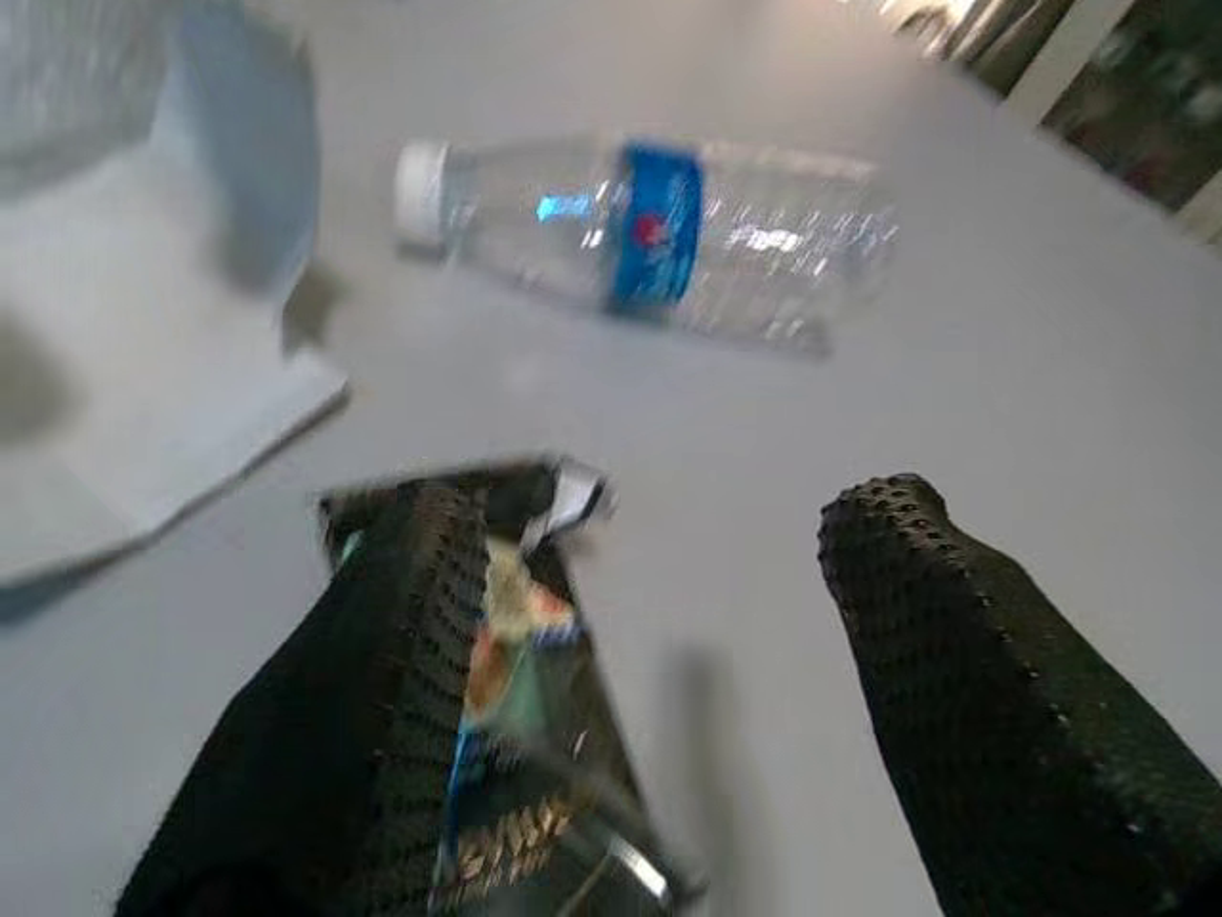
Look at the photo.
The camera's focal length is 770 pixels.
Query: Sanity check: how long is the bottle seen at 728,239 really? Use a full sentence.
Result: In the real world, the longest dimension of the bottle seen at 728,239 is about 6.3 inches.
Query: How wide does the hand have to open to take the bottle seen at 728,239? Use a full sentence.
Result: From the image, the width of the bottle seen at 728,239 is estimated at 2.1 inches.
